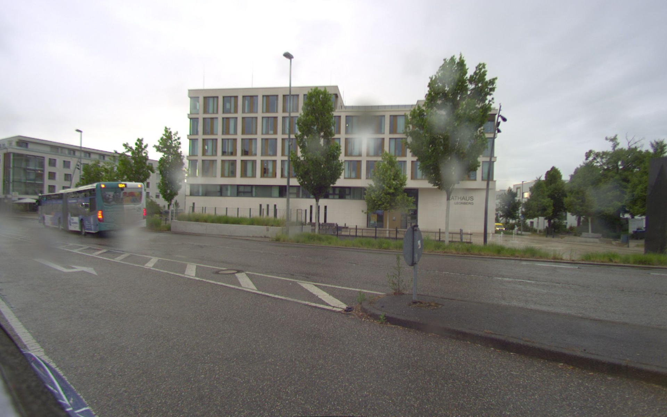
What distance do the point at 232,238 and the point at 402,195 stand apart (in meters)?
15.0

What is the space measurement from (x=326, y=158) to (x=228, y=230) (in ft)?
25.4

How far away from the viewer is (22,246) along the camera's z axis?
16.1 metres

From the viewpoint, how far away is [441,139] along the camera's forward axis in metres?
15.2

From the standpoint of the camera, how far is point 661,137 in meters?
25.7

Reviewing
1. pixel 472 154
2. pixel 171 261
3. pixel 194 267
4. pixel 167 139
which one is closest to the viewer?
pixel 194 267

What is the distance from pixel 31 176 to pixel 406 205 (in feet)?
294

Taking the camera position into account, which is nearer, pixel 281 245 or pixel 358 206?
pixel 281 245

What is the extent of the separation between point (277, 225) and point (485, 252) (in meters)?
11.3

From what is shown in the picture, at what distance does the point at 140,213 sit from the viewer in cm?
1999

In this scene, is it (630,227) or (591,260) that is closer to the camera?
(591,260)

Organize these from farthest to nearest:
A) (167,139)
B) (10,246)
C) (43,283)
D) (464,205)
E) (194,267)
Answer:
1. (464,205)
2. (167,139)
3. (10,246)
4. (194,267)
5. (43,283)

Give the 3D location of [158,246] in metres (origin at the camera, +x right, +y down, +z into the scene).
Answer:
(-7.60, 1.72, 15.50)

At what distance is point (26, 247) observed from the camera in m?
15.3

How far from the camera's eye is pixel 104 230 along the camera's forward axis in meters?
18.7

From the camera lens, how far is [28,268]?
971 centimetres

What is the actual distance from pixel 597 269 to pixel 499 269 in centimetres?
282

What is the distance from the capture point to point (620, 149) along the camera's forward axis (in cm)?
5097

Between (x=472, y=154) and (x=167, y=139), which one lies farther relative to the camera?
(x=167, y=139)

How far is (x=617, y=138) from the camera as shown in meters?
52.0

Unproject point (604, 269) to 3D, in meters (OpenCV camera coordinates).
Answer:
(7.38, 1.62, 9.27)

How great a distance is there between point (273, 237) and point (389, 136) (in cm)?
3665

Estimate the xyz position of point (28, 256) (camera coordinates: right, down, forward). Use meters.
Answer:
(-10.50, 1.68, 12.14)
